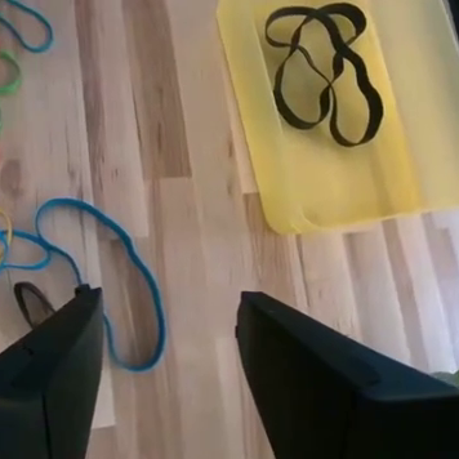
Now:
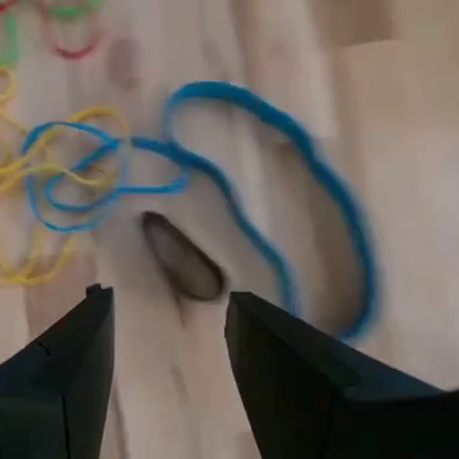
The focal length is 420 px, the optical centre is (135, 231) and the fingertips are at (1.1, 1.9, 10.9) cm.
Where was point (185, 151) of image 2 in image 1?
[49, 242]
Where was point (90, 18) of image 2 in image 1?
out of view
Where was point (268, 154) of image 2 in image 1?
[104, 246]
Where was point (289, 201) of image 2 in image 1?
[115, 279]
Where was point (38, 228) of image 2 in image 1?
out of view
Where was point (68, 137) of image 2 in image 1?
out of view
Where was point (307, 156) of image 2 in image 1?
[128, 249]
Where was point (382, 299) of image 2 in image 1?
[168, 346]
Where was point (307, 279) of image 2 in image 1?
[123, 331]
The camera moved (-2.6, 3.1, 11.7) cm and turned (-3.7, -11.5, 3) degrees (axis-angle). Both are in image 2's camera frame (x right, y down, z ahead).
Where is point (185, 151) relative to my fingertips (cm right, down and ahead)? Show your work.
In image 1: (49, 242)
Lens distortion: small
With the camera's turn undone = (49, 242) rotated by (3.7, 11.5, -3) degrees = (134, 217)
Parallax in y = 217 - 151 = 66 px
Pixels from centre = 217 - 231 = -14 px
Depth = (focal length × move down - pixels from centre × move ahead) / parallax = (420 × 3.1 - (-14) × 11.7) / 66 = (1302 - (-163.8)) / 66 = 1465.8 / 66 = 22.2 cm
Right of the camera = (x - centre x) × depth / focal length = (185 - 135) × 22.2 / 420 = 2.6 cm
Down from the camera = (y - centre y) × depth / focal length = (151 - 231) × 22.2 / 420 = -4.2 cm
Offset = (right, down, depth) - fingertips = (2.6, -4.2, 22.2) - (1.1, 1.9, 10.9) = (1.5, -6.1, 11.3) cm
Between the fingers? no
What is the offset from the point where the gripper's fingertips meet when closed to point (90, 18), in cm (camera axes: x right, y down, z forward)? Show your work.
In image 1: out of view, so can't triangulate
Depth by eye ≈ 23.5 cm
Right of the camera = (x - centre x) × depth / focal length = (90 - 135) × 23.5 / 420 = -2.5 cm
Down from the camera = (y - centre y) × depth / focal length = (18 - 231) × 23.5 / 420 = -11.9 cm
Offset = (right, down, depth) - fingertips = (-2.5, -11.9, 23.5) - (1.1, 1.9, 10.9) = (-3.6, -13.8, 12.6) cm
Between the fingers? no
